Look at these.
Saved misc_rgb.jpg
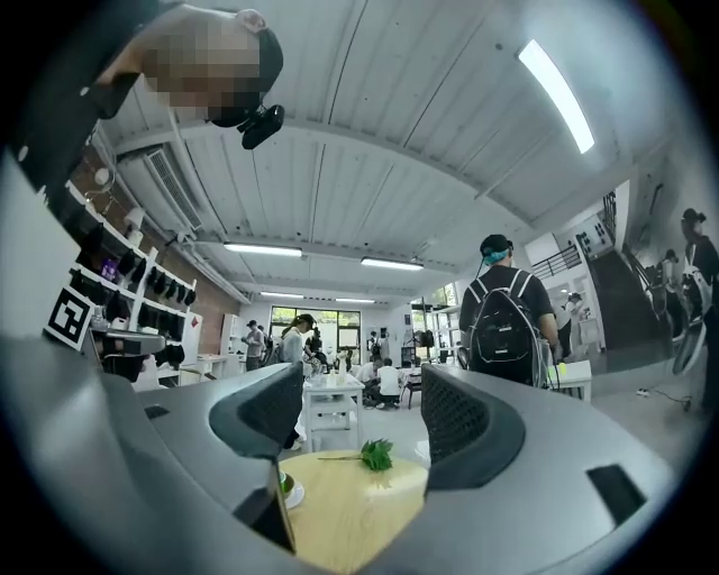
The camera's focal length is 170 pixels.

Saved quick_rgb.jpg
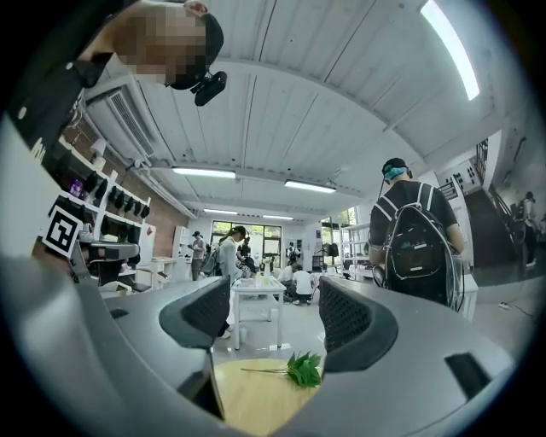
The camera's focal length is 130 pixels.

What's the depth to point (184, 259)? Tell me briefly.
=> 3.84m from the camera.
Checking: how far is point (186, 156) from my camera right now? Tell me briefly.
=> About 2.14m from the camera.
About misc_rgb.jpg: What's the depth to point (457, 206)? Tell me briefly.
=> I'd say 1.99m.
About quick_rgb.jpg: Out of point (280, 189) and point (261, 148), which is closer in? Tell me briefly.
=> Point (261, 148) sits closer.
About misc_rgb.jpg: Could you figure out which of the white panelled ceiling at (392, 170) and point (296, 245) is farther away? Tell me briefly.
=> Point (296, 245) is deeper.
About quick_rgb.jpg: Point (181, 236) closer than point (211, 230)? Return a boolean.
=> true
